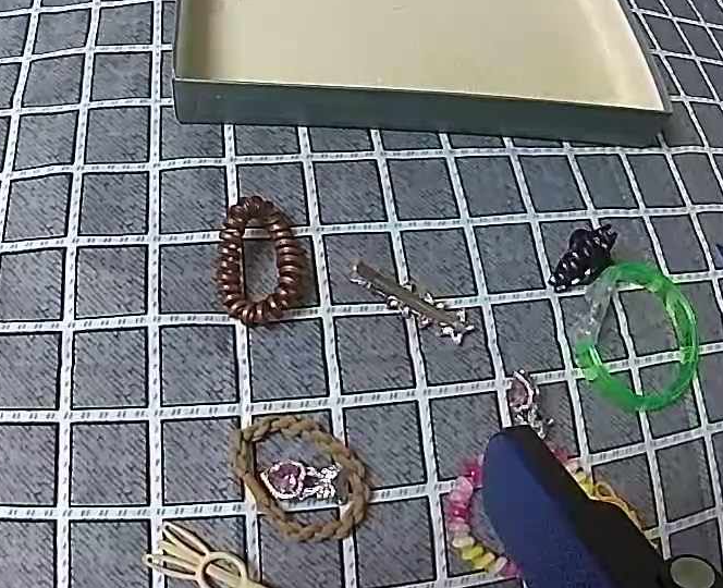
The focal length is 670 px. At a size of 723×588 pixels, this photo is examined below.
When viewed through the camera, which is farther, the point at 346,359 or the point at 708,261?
the point at 708,261

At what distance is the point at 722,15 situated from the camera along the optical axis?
1.613 feet

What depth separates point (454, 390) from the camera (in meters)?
0.31

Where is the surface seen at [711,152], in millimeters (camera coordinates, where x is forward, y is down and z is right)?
(409, -87, 244)

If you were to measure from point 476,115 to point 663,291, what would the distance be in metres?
0.14

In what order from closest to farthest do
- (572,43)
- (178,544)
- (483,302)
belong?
(178,544)
(483,302)
(572,43)

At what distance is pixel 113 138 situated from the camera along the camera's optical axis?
0.33m

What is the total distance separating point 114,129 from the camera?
13.03 inches

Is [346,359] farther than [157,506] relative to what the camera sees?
Yes

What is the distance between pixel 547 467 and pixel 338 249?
23.0 centimetres

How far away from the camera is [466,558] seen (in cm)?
27.6

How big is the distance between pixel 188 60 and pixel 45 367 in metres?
0.19

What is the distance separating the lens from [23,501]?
24.8 centimetres

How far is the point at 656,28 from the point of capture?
454 millimetres

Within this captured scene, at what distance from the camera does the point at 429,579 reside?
0.27 m

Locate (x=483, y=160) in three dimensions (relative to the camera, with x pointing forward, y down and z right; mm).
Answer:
(365, -72, 70)

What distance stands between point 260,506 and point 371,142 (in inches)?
7.74

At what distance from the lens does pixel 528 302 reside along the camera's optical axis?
333 mm

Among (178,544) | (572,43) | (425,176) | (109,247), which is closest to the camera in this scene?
(178,544)

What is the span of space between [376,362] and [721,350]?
0.674 feet

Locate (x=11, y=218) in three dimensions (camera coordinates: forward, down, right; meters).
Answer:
(0.299, -0.036, -0.172)

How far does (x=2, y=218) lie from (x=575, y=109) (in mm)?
311

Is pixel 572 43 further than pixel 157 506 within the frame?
Yes
